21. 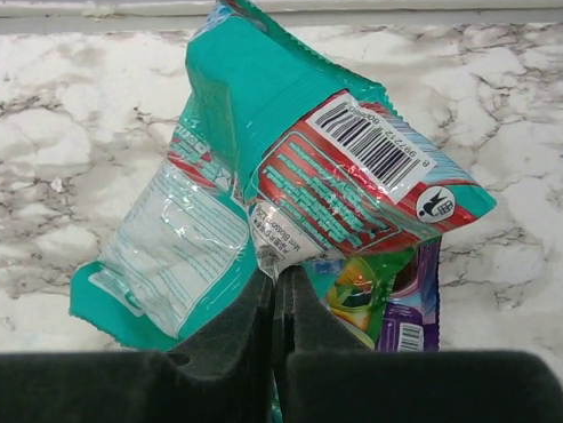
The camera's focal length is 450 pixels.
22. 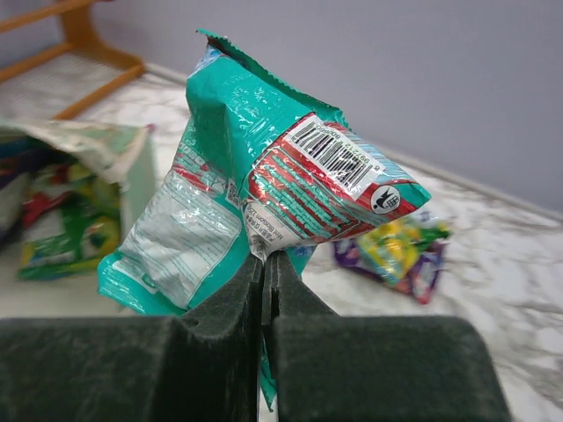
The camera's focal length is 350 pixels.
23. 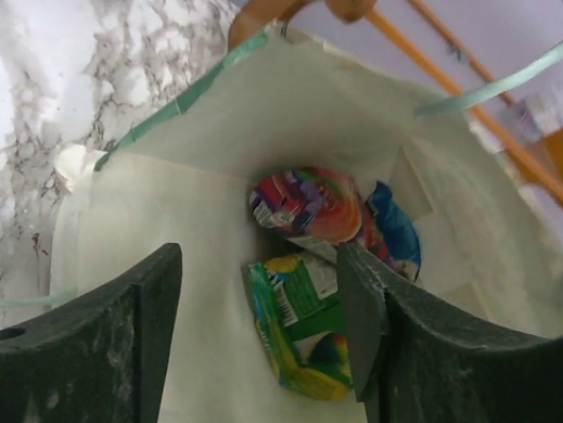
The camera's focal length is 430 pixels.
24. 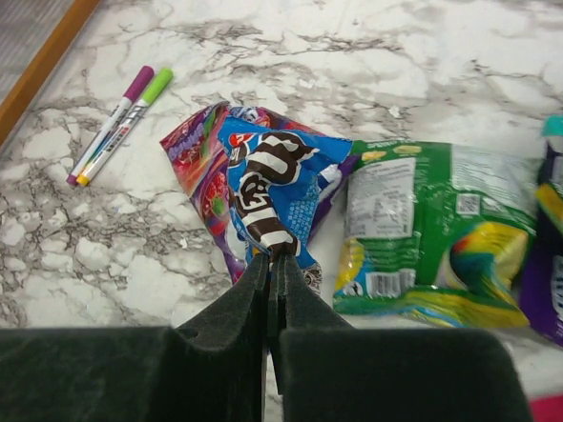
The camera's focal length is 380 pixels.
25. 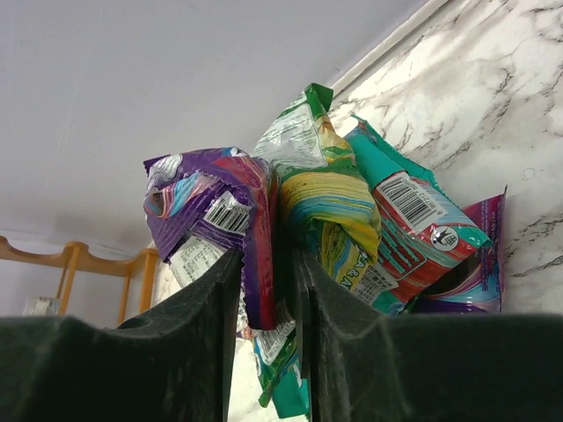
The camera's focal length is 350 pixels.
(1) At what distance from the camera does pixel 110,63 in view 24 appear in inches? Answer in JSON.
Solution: {"result_in": 16.4}
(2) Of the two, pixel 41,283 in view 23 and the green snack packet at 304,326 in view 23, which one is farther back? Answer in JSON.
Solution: {"result": "green snack packet at 304,326 in view 23"}
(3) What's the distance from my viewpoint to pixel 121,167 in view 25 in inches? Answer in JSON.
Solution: {"result_in": 21.9}
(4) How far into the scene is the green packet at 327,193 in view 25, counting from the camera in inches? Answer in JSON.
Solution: {"result_in": 6.0}
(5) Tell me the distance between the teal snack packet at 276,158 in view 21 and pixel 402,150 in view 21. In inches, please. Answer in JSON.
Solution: {"result_in": 1.4}
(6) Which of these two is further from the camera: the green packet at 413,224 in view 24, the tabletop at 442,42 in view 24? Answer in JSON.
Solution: {"result": "tabletop"}
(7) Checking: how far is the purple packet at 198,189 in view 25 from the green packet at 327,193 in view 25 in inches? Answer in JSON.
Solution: {"result_in": 2.2}
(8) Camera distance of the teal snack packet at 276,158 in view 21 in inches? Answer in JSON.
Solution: {"result_in": 5.2}
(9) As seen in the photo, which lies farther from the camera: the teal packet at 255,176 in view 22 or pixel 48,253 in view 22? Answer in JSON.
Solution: {"result": "pixel 48,253 in view 22"}
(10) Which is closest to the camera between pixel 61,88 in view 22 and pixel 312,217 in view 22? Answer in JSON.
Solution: {"result": "pixel 312,217 in view 22"}
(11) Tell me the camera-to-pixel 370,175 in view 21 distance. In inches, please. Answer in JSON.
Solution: {"result_in": 5.0}
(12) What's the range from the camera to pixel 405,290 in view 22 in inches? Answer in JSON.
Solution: {"result_in": 18.2}
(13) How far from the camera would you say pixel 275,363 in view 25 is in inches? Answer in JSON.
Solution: {"result_in": 6.4}
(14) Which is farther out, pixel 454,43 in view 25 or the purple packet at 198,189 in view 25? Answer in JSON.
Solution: {"result": "pixel 454,43 in view 25"}
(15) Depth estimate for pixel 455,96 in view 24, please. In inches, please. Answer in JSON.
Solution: {"result_in": 12.0}
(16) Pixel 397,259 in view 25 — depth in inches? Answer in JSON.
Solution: {"result_in": 6.8}
